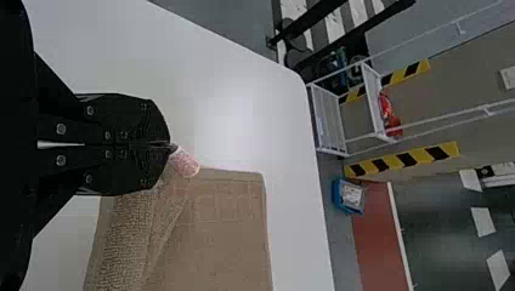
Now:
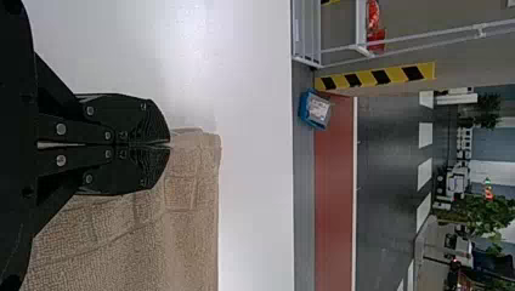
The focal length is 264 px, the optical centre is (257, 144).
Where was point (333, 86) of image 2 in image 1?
[362, 172]
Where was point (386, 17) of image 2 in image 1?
[398, 109]
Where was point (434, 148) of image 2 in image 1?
[500, 238]
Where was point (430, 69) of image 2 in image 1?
[453, 148]
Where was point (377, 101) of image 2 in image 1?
[413, 187]
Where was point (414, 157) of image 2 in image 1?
[478, 249]
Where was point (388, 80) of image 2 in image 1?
[414, 162]
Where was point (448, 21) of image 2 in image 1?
[456, 105]
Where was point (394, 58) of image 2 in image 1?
[414, 142]
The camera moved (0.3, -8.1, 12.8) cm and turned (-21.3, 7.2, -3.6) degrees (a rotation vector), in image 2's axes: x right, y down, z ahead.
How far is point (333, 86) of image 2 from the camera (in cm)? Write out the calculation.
Same point in image 1: (362, 172)
Lens distortion: small
Corrected for the turn = (362, 172) rotated by (21.3, -7.2, 3.6) degrees = (328, 78)
Parallax in y = 78 - 86 = -8 px, too small to triangulate
Estimated depth ≈ 198.1 cm
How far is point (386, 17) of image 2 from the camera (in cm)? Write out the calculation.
Same point in image 1: (398, 109)
Lens distortion: small
Corrected for the turn = (398, 109) rotated by (21.3, -7.2, 3.6) degrees = (377, 13)
Parallax in x = 377 - 386 = -9 px, too small to triangulate
Estimated depth ≈ 167.7 cm
